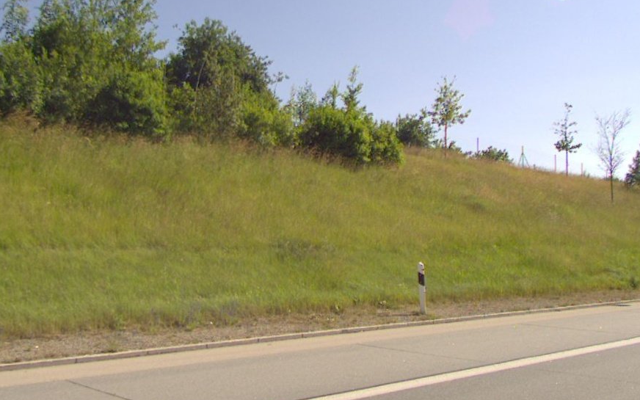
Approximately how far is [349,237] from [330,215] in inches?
55.4

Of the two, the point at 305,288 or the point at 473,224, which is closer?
the point at 305,288

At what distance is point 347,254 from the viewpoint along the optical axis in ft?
62.2

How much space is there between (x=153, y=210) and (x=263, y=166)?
24.3 ft

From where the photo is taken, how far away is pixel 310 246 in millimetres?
17947

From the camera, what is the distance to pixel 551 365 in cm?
953

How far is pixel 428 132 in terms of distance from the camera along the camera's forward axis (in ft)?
172

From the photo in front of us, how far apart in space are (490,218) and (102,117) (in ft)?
45.6

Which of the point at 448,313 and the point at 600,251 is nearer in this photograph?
the point at 448,313

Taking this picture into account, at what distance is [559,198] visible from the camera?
36085 millimetres

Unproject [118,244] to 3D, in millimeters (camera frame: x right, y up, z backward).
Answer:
(-4110, -859, -14431)

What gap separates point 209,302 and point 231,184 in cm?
696

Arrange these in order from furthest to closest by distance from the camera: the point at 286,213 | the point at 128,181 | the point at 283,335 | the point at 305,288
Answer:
the point at 286,213 > the point at 128,181 > the point at 305,288 > the point at 283,335

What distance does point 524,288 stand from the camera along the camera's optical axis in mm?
21273

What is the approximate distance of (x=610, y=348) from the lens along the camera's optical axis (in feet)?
37.2

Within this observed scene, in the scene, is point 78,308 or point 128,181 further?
point 128,181

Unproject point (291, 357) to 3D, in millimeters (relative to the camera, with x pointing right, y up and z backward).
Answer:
(-400, -2022, -9618)

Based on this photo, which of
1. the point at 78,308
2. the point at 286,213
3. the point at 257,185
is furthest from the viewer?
the point at 257,185

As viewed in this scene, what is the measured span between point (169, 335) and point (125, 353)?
1.43 m

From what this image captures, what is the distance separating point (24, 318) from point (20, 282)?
48.7 inches

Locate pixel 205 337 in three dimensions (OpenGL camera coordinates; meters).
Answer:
(-1.85, -2.14, -11.56)

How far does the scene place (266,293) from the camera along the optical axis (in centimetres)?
1451

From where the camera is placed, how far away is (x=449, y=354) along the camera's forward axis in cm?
1027
